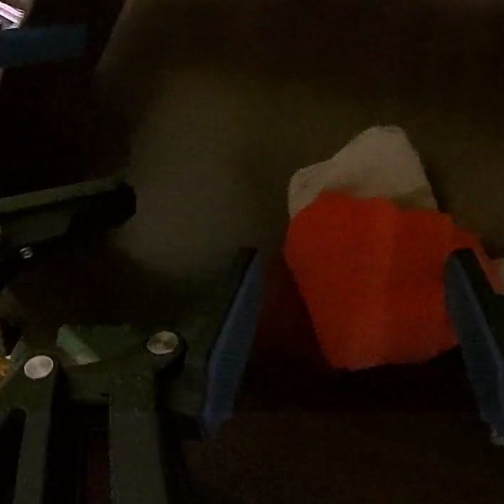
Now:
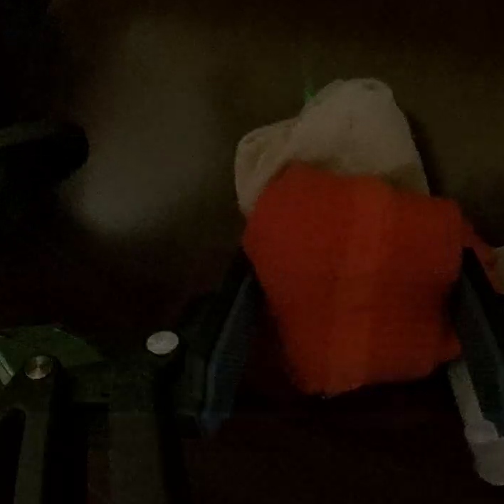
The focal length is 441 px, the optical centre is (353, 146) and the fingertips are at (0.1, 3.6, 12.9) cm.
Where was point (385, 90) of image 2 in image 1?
[401, 133]
